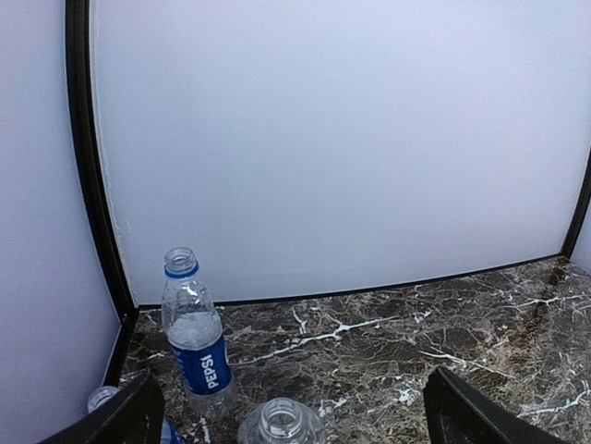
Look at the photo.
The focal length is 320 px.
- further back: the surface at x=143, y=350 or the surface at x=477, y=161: The surface at x=477, y=161.
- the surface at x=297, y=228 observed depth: 54.8cm.
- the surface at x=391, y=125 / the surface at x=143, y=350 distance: 54.5cm.
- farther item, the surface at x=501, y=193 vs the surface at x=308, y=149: The surface at x=501, y=193.
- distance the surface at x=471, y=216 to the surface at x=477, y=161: 12.2cm.
